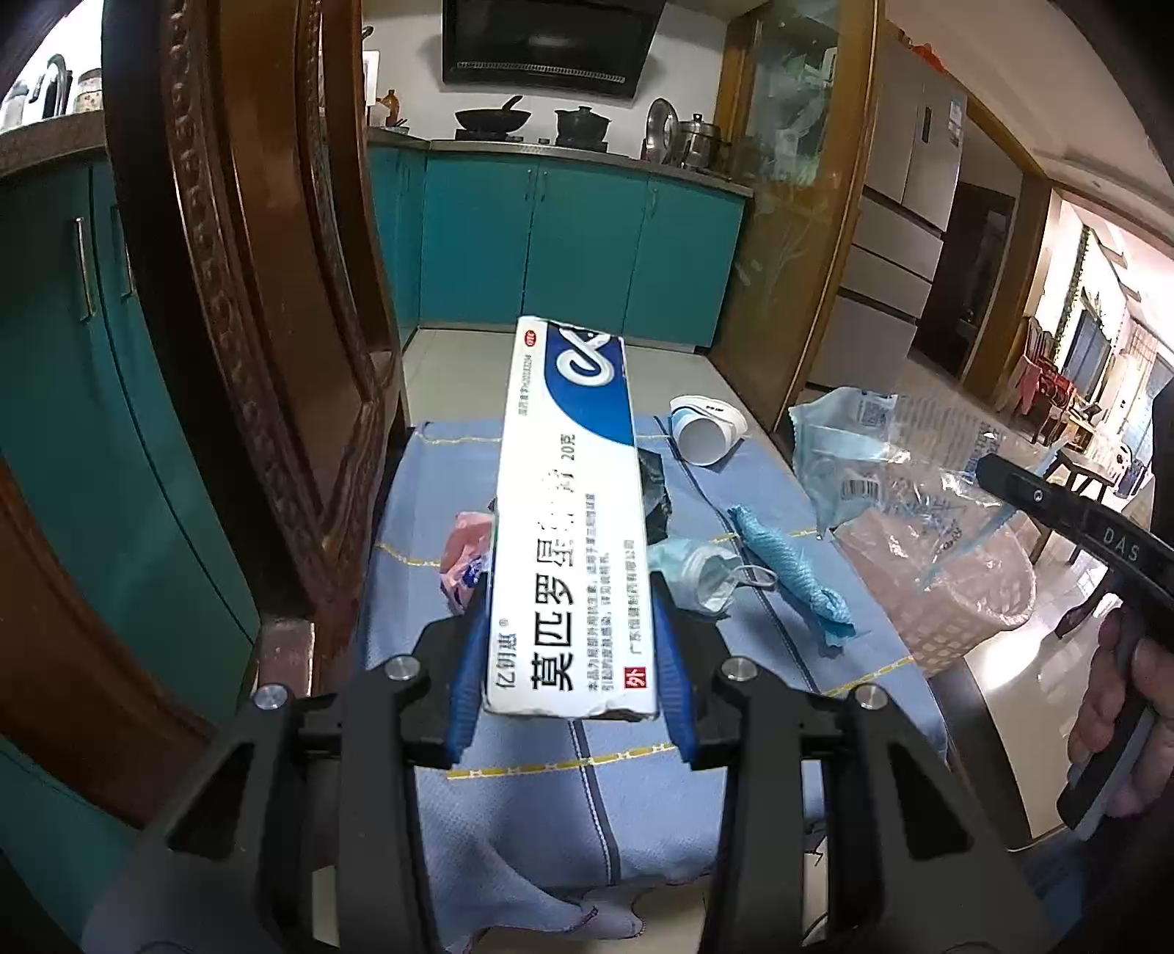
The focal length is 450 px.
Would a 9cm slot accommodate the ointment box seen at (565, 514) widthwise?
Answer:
yes
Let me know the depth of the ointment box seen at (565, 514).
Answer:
10.8cm
